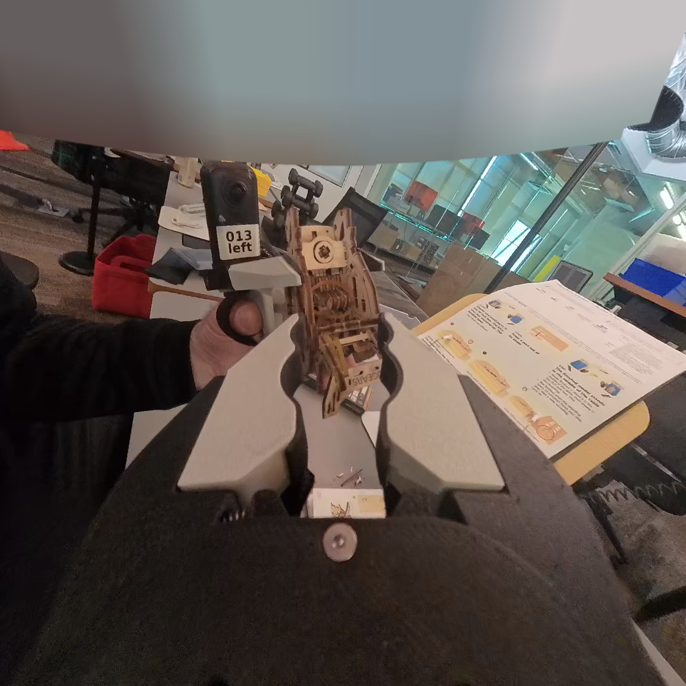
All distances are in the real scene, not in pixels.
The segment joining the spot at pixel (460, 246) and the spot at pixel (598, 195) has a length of 2.14 m.
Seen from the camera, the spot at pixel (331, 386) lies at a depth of 0.15 m.
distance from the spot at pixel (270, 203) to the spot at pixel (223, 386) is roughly 1.94 m
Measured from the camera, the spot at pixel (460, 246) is 3.48 m away.
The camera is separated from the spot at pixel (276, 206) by 1.37 m.
